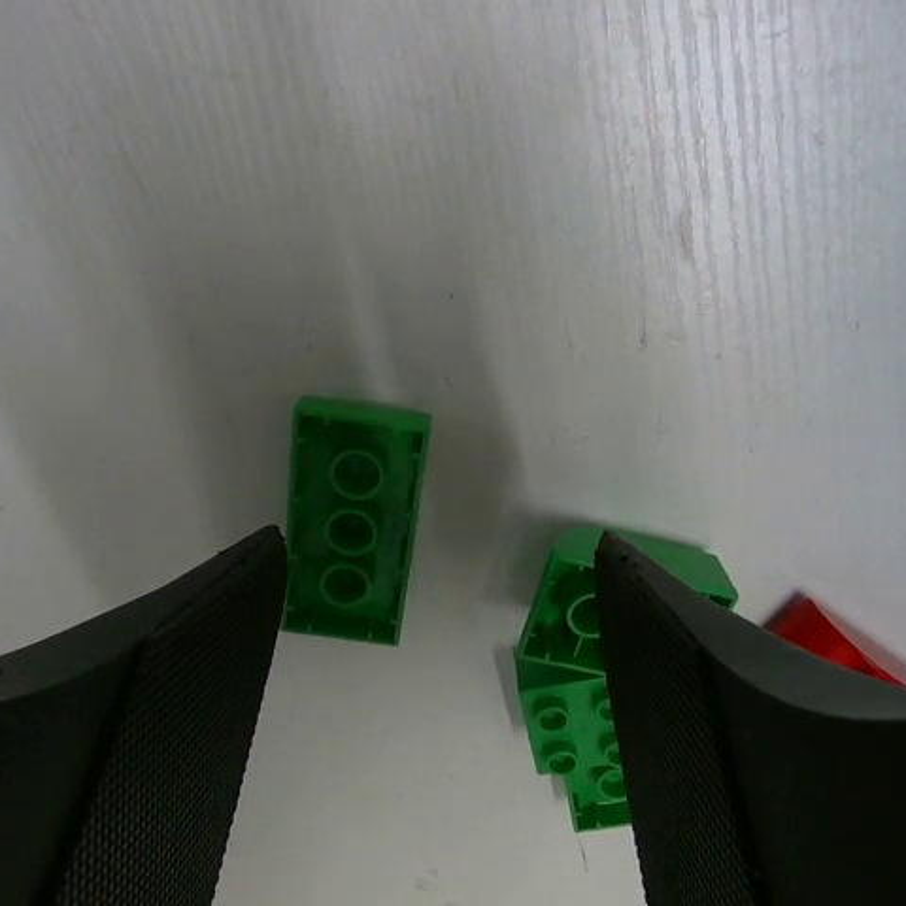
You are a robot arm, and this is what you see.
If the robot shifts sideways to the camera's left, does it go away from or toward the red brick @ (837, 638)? away from
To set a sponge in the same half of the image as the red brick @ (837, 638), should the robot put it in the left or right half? right
